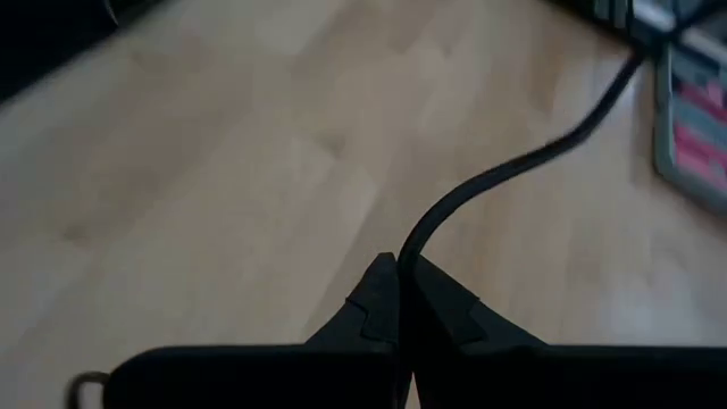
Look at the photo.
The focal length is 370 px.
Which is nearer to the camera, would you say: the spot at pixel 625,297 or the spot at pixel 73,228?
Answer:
the spot at pixel 73,228
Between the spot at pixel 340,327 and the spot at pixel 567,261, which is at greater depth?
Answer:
the spot at pixel 567,261
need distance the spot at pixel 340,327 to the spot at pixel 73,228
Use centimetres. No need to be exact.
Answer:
approximately 22 centimetres
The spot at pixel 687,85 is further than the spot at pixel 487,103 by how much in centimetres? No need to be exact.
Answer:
approximately 10 centimetres
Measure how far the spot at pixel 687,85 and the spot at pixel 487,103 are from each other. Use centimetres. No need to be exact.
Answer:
approximately 32 centimetres
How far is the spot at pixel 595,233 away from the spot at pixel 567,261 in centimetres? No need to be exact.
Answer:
approximately 5 centimetres
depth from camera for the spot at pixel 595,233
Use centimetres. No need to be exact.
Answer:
approximately 34 centimetres
